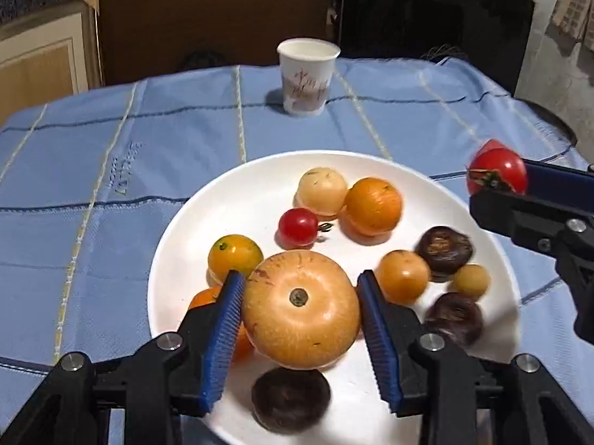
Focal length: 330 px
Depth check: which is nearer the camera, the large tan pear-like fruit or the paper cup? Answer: the large tan pear-like fruit
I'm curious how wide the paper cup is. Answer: about 2.4 inches
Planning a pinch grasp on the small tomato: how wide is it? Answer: about 1.3 inches
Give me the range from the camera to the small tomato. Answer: about 9.4 inches
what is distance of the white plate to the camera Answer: about 8.6 inches
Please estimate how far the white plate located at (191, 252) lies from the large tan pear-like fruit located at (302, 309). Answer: about 5.5 inches
